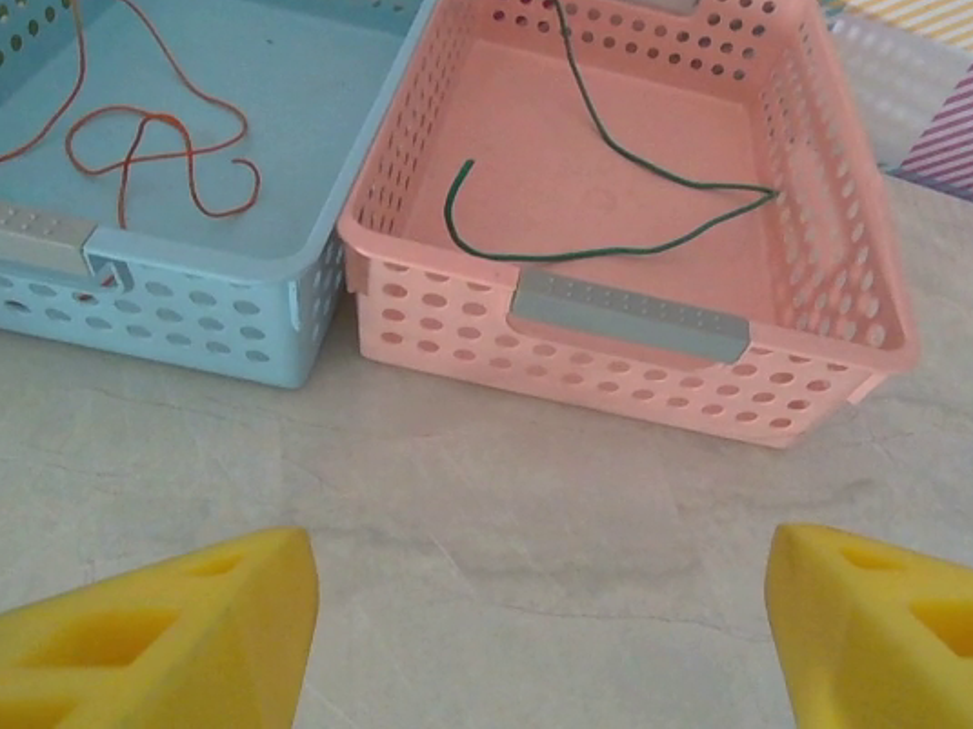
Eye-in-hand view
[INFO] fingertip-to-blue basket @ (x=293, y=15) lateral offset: 15.2 cm to the left.
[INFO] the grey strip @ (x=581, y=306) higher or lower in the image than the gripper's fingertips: Higher.
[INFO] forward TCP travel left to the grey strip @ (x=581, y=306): 13.9 cm.
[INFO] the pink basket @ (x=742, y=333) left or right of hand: Right.
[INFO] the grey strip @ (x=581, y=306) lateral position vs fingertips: 1.4 cm to the right.
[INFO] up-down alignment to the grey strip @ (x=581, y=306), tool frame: 3.3 cm down.
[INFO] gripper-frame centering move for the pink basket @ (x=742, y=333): 6.8 cm to the right and 4.3 cm down.
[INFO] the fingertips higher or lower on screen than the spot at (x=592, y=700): Higher.
